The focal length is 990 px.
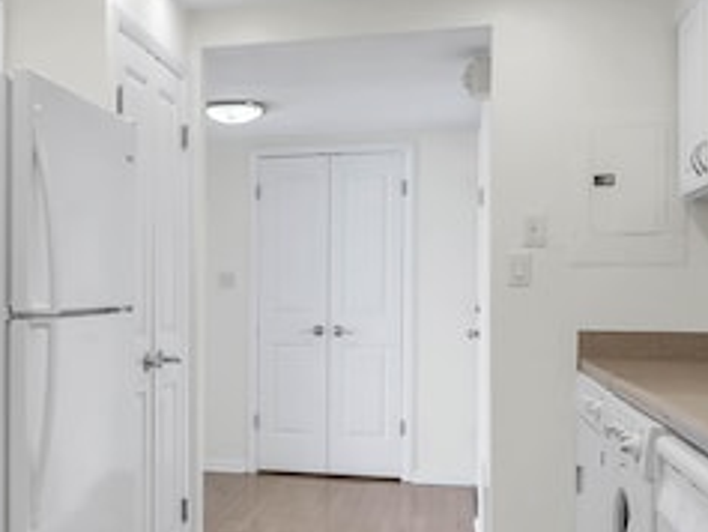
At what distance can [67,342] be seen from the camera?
2.38 m

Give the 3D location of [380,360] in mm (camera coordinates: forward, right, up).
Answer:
(6688, 145, -620)

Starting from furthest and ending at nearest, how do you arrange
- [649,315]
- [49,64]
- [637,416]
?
[649,315] > [49,64] > [637,416]

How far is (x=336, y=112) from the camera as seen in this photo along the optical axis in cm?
599

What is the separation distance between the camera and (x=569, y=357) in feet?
13.3

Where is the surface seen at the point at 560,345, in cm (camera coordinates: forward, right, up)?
(406, 76, -30)

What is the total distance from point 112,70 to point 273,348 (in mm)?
3701

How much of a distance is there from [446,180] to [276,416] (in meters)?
1.93

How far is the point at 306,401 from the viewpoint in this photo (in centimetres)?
672

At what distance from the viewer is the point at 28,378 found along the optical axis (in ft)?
7.16

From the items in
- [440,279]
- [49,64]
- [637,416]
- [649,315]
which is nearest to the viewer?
[637,416]

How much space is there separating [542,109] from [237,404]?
3.39 meters

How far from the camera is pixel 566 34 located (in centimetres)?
411

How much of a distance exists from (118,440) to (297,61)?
2444 millimetres

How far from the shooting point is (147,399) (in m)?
3.53

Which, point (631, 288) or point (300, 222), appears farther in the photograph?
point (300, 222)

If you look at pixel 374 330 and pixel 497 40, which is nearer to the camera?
pixel 497 40

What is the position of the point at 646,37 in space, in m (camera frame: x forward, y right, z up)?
(4.09, 1.08, 0.87)

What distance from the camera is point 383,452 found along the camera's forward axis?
668 cm

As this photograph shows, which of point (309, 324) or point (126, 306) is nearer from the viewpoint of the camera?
point (126, 306)

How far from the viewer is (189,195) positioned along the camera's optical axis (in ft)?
13.4

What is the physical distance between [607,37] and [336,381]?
326 centimetres

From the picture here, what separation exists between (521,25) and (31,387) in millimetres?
2681
